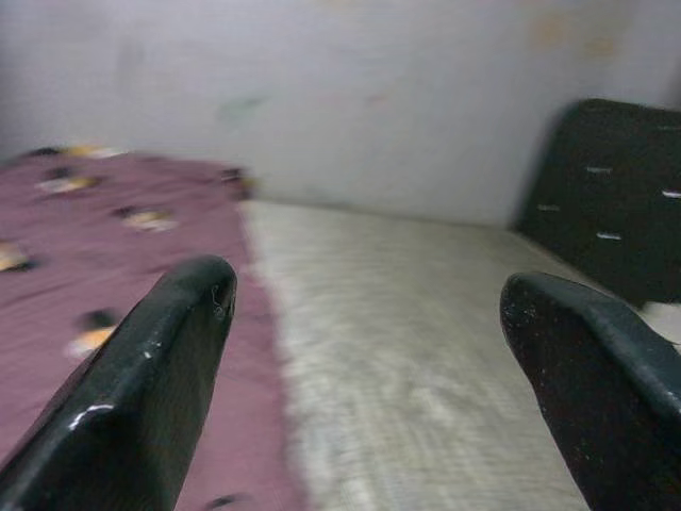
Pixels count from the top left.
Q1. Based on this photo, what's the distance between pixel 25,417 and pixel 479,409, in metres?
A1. 0.646 metres

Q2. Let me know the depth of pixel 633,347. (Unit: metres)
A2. 0.065 metres

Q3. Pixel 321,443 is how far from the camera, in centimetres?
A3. 59.4 centimetres

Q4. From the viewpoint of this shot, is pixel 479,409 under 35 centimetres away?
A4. no

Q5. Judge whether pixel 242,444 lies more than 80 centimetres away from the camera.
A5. no

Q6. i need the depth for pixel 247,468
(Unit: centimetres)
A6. 50.2 centimetres

